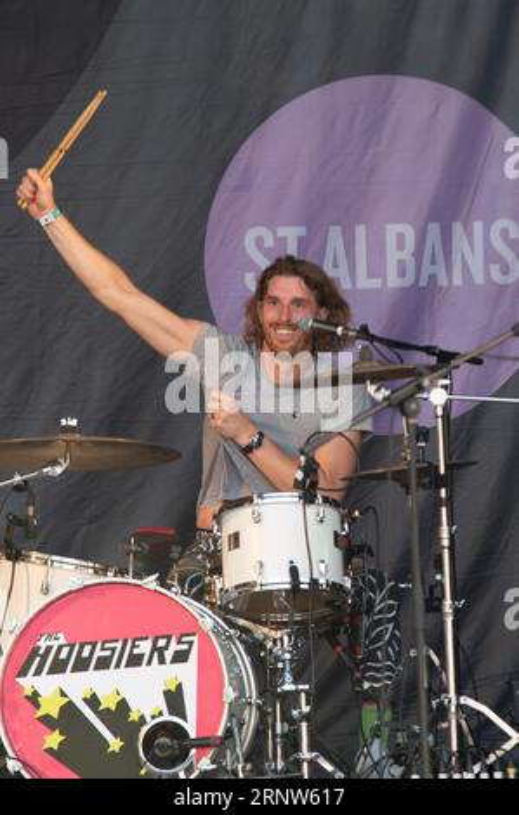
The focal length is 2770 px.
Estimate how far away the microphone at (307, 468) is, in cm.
749.8
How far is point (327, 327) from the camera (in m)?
7.270
